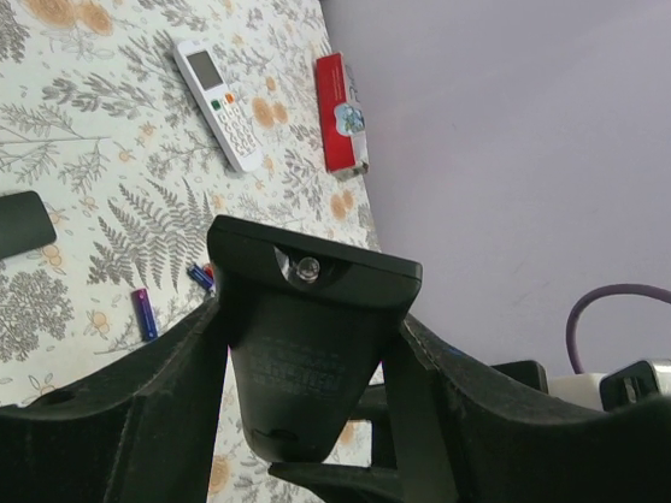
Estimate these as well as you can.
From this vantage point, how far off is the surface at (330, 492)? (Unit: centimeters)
22.8 cm

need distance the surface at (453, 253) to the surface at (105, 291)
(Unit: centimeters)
57.1 cm

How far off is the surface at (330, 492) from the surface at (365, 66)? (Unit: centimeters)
74.1 cm

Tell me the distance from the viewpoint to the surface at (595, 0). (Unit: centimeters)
65.9 cm

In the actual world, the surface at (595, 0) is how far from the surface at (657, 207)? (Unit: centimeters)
29.3 cm

